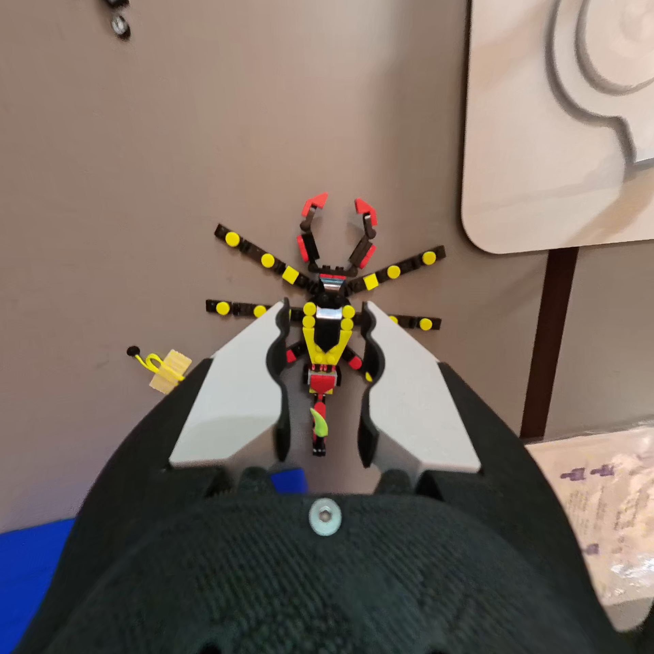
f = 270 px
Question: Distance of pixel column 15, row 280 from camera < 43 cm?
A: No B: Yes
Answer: B: Yes

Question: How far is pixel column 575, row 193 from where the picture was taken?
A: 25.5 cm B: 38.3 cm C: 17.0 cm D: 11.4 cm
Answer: C: 17.0 cm

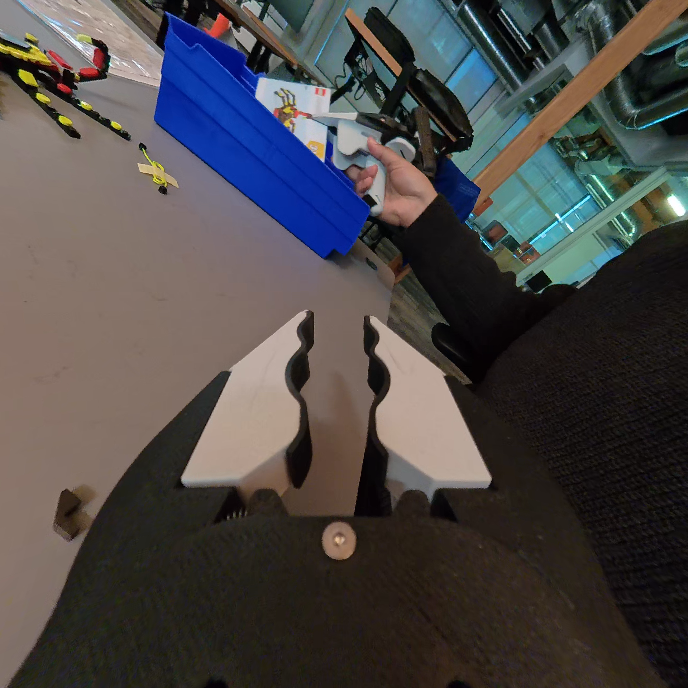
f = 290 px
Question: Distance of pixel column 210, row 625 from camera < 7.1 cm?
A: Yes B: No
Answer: A: Yes

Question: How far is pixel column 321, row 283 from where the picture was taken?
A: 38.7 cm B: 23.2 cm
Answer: A: 38.7 cm

